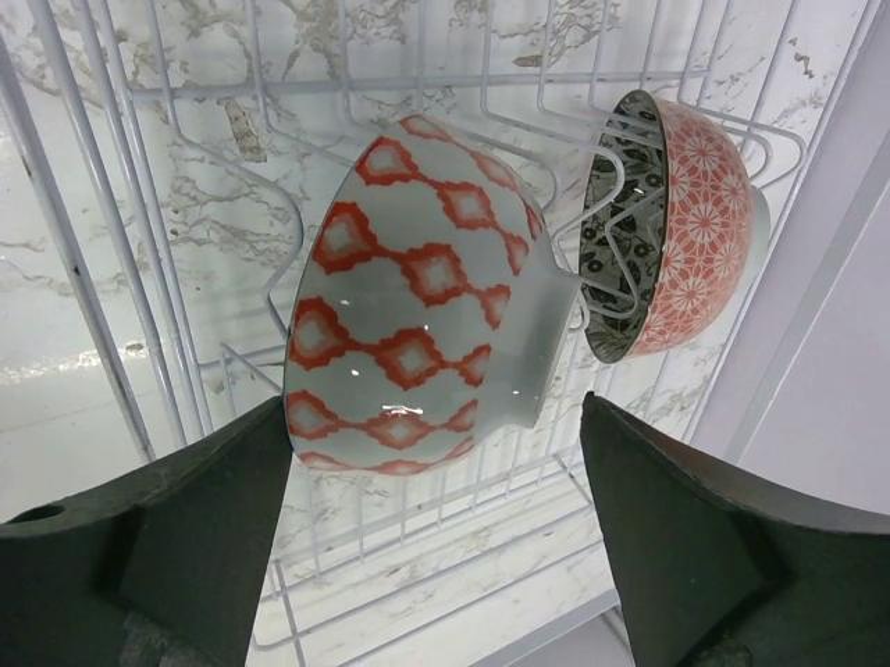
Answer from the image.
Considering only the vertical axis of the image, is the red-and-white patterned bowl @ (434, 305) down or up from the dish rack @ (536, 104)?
down

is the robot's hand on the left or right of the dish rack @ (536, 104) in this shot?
left

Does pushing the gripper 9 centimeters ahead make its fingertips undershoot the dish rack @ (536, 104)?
yes

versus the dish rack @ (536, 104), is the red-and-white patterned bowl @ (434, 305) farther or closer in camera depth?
closer

